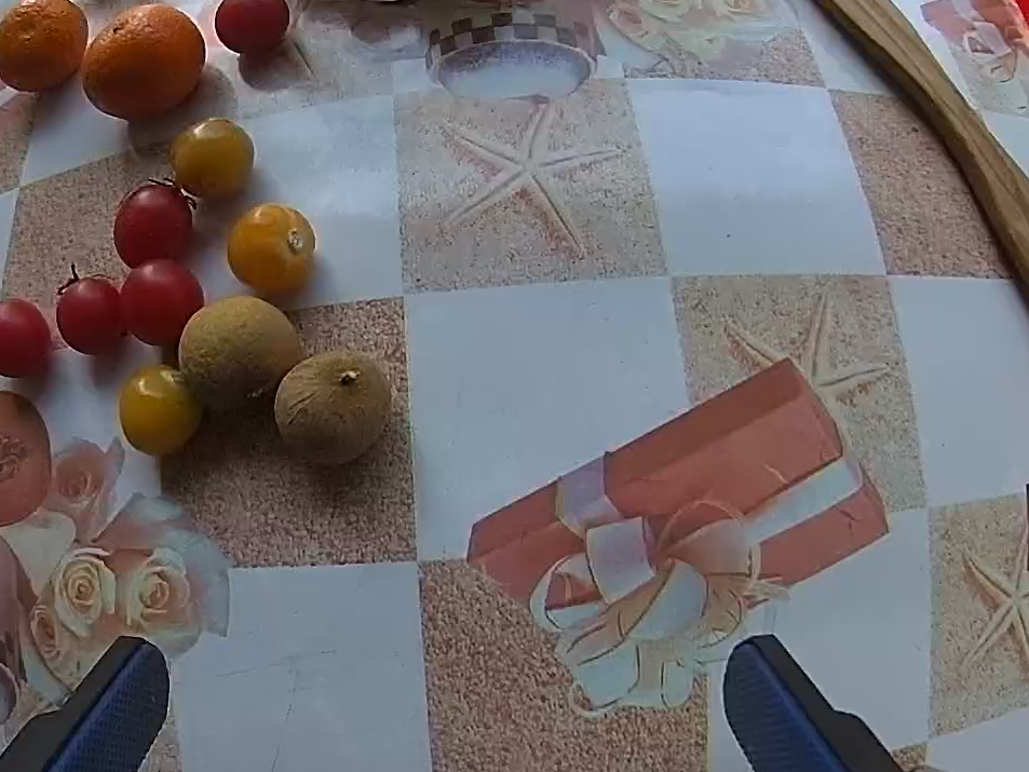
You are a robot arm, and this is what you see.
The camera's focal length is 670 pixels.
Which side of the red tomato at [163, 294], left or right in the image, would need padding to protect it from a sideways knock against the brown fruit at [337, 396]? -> right
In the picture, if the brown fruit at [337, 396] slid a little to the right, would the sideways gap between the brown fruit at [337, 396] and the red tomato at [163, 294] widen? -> yes
